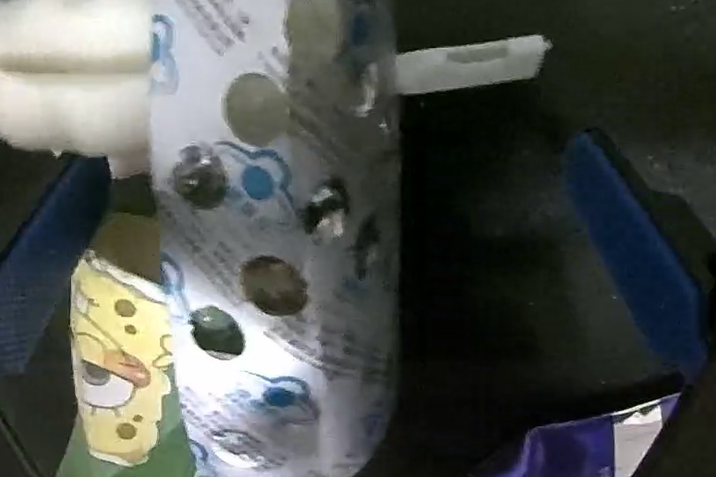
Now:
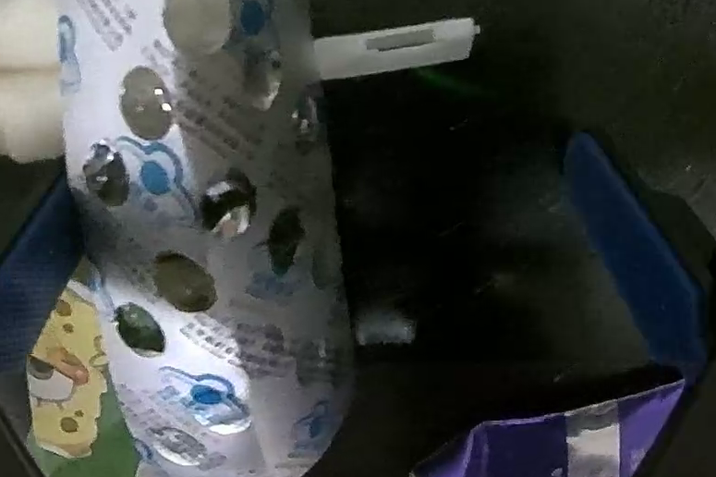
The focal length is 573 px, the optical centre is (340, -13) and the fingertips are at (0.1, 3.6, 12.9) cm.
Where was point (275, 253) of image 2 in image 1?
[357, 257]
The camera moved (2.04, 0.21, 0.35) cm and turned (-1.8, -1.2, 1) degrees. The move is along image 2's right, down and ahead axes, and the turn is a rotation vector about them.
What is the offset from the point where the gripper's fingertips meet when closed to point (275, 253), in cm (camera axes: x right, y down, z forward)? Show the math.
In image 1: (357, 257)
Lens distortion: too large to triangulate
Estimated depth ≈ 9.1 cm
Right of the camera ≈ -1.1 cm
Down from the camera ≈ 4.6 cm
From the fingertips = (right, down, depth) - fingertips = (-1.1, 4.6, 9.1) - (0.1, 3.6, 12.9) = (-1.2, 1.0, -3.8) cm
Between the fingers? maybe
